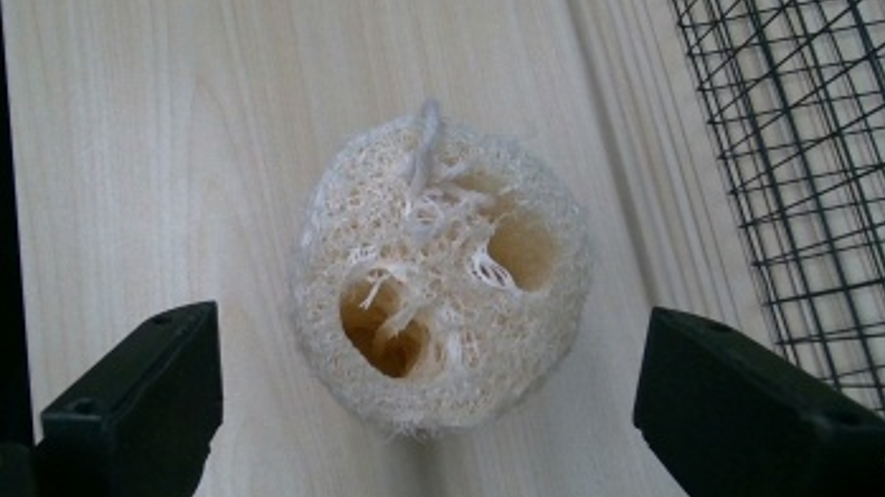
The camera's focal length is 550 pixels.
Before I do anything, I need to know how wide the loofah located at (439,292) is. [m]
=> 0.058 m
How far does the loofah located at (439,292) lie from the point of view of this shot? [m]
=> 0.107 m
